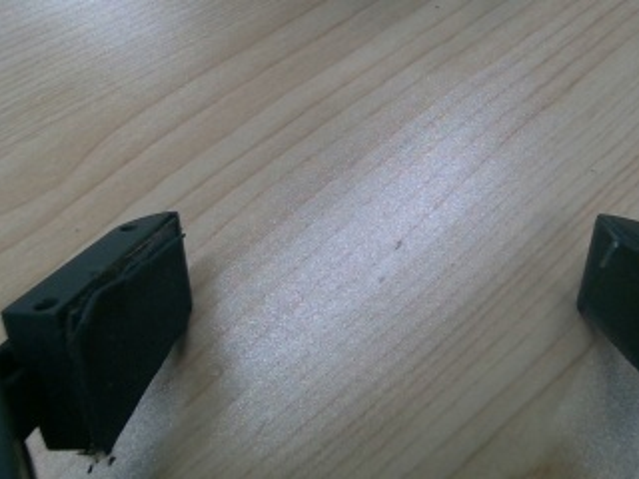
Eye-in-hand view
- How far is the point at (540,216) from where the picture was taken in cm? Number only.
= 10.5
- Is the point at (384,88) nearer than 16 centimetres to the camera or not?
= yes
- I want to know how far the point at (386,46) is from the point at (230,180). Measure in cm. Number only.
= 6.3
- From where the camera stands, is the point at (230,180) or the point at (184,428) closer?
= point at (184,428)
